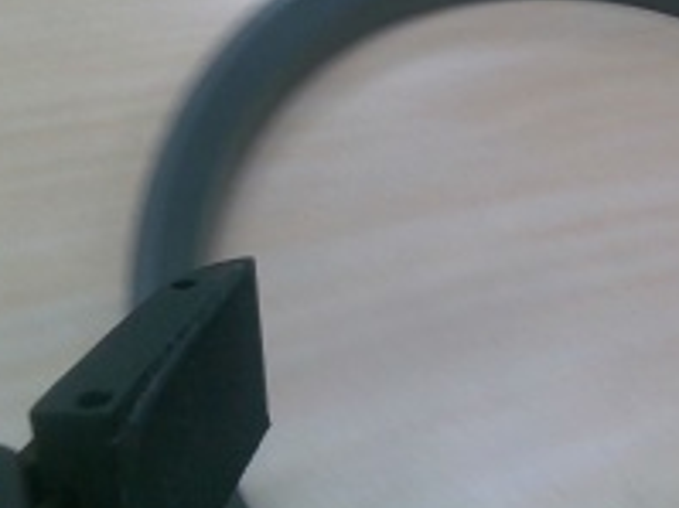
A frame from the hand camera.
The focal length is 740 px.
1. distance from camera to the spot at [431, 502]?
About 146 millimetres.
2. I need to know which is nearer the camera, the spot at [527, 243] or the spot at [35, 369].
The spot at [35, 369] is closer.
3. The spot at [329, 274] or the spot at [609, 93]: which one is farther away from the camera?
The spot at [609, 93] is the farther one.
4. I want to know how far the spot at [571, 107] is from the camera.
The depth is 208 millimetres.
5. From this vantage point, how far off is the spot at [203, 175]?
It's about 175 millimetres away.
